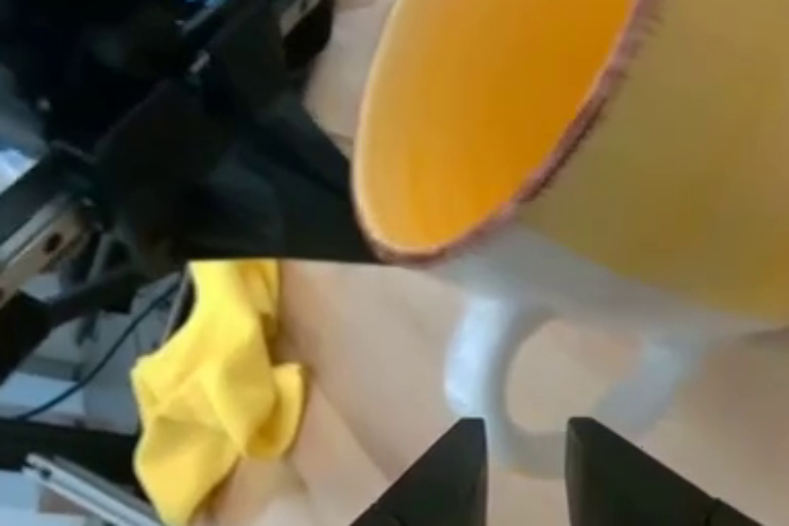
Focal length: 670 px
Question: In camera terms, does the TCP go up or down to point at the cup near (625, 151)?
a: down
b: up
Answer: b

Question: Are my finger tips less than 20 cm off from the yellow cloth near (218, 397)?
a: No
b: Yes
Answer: a

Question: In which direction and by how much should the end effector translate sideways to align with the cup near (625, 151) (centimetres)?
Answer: Right: 1.0 cm

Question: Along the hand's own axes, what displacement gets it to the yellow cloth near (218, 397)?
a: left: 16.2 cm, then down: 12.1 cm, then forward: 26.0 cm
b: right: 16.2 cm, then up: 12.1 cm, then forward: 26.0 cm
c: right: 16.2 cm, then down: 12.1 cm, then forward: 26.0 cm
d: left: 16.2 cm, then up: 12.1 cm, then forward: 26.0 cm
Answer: a

